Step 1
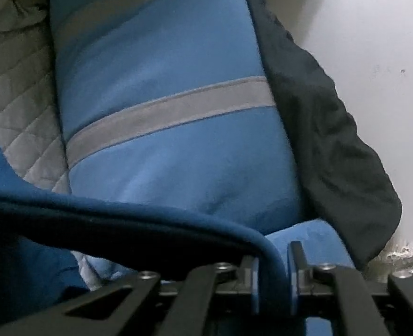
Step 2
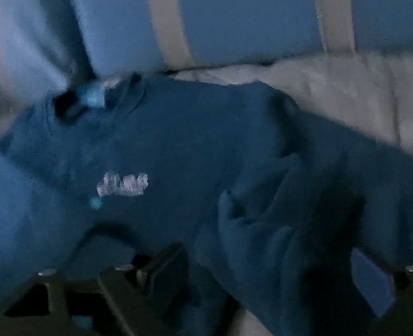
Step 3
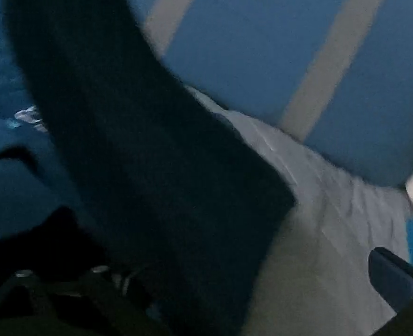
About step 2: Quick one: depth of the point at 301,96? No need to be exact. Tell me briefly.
34 centimetres or so.
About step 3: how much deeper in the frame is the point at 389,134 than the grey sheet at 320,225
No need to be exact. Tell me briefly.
About 9 centimetres.
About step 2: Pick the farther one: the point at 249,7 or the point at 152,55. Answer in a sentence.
The point at 152,55, it's more distant.
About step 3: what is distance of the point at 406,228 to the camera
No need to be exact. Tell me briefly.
About 37 centimetres.
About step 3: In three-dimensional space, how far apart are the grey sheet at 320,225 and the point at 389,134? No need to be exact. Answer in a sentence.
It comes to 19 centimetres.
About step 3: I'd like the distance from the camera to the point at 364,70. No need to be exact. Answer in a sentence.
The camera is 40 centimetres from the point at 364,70.
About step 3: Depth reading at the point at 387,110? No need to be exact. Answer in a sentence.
The camera is 40 centimetres from the point at 387,110.
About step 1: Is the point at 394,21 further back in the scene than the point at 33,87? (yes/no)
Yes.
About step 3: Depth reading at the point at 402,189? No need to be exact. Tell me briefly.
44 centimetres.
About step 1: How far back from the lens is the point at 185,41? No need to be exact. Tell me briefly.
Maybe 45 centimetres.
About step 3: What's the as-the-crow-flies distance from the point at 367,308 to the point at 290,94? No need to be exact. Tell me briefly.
Approximately 28 centimetres.
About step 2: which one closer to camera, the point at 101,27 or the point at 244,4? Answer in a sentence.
The point at 244,4 is closer.
